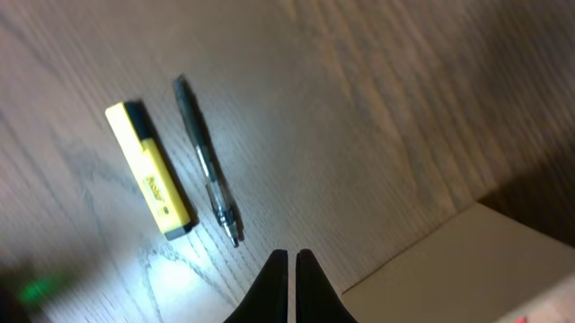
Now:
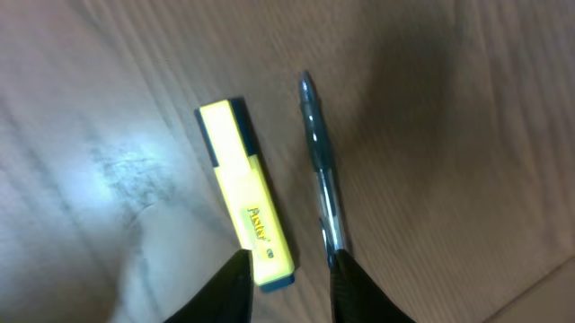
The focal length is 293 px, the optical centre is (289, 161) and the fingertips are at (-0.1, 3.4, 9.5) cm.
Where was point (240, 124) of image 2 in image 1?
[132, 118]
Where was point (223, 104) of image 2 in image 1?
[119, 105]
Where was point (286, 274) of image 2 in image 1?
[179, 226]
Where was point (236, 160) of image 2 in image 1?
[133, 143]
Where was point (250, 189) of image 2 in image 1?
[146, 164]
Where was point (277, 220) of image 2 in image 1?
[171, 186]
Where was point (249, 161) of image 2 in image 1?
[141, 143]
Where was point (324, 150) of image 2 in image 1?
[198, 131]
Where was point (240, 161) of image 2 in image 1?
[134, 144]
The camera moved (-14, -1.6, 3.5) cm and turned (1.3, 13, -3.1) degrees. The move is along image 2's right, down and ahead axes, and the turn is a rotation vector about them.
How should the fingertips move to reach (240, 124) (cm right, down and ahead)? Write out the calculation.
In image 1: (132, 118)
Lens distortion: small
Corrected for the turn = (132, 118) rotated by (-1.3, -13, 3.1) degrees = (37, 106)
Shift in x = 37 - 240 = -203 px
Pixels from centre = 37 - 289 = -252 px
Depth = (focal length × move right - pixels from centre × move ahead) / shift = (293 × (-14) - (-252) × 3.5) / (-203) = (-4102 - (-882)) / (-203) = -3220 / (-203) = 15.9 cm
Right of the camera = (x - centre x) × depth / focal length = (240 - 289) × 15.9 / 293 = -2.7 cm
Down from the camera = (y - centre y) × depth / focal length = (124 - 161) × 15.9 / 293 = -2.0 cm
Offset = (right, down, depth) - fingertips = (-2.7, -2.0, 15.9) - (-0.1, 3.4, 9.5) = (-2.6, -5.4, 6.4) cm
Would closing now pinch that exact spot? no
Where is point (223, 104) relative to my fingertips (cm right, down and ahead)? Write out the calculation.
In image 1: (119, 105)
Lens distortion: small
Corrected for the turn = (119, 105) rotated by (-1.3, -13, 3.1) degrees = (20, 90)
Shift in x = 20 - 223 = -203 px
Pixels from centre = 20 - 289 = -269 px
Depth = (focal length × move right - pixels from centre × move ahead) / shift = (293 × (-14) - (-269) × 3.5) / (-203) = (-4102 - (-941.5)) / (-203) = -3160.5 / (-203) = 15.6 cm
Right of the camera = (x - centre x) × depth / focal length = (223 - 289) × 15.6 / 293 = -3.5 cm
Down from the camera = (y - centre y) × depth / focal length = (104 - 161) × 15.6 / 293 = -3.0 cm
Offset = (right, down, depth) - fingertips = (-3.5, -3.0, 15.6) - (-0.1, 3.4, 9.5) = (-3.4, -6.4, 6.1) cm
Would closing now pinch that exact spot? no
